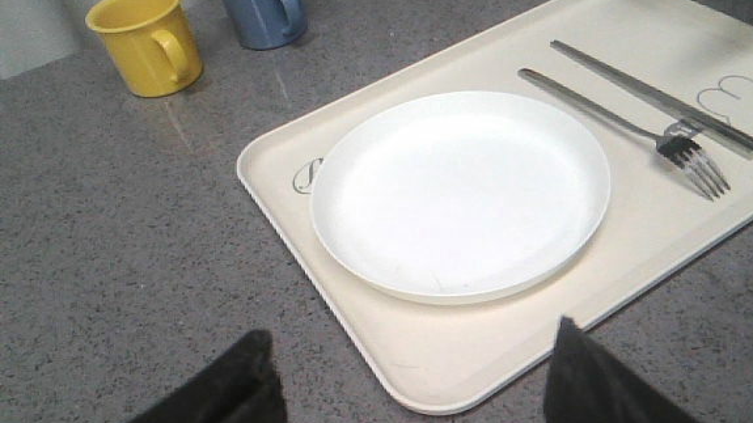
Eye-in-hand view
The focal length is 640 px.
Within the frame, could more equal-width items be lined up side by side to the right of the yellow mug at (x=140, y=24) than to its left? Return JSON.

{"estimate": "yes"}

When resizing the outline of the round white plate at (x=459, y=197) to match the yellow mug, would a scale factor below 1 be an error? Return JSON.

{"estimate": "no"}

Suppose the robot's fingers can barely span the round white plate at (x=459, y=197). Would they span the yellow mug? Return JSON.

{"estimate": "yes"}

